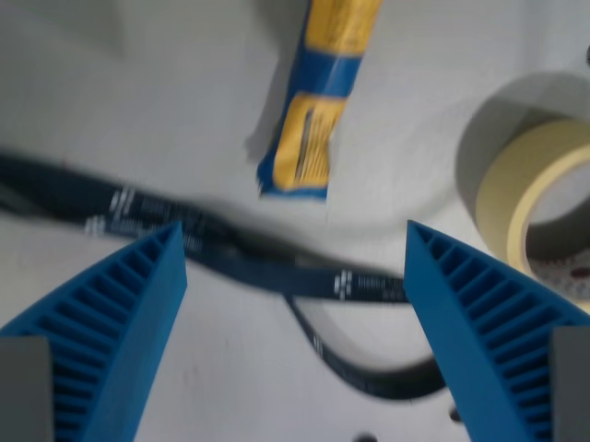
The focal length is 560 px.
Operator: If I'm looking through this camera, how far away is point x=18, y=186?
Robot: Approximately 12.3in.
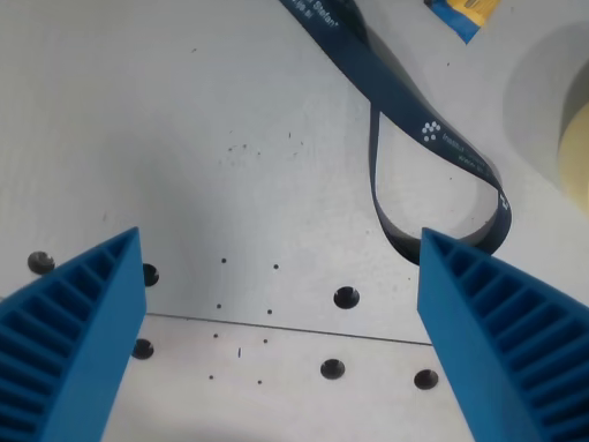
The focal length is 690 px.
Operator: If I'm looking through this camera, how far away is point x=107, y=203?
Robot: Approximately 17.9in.
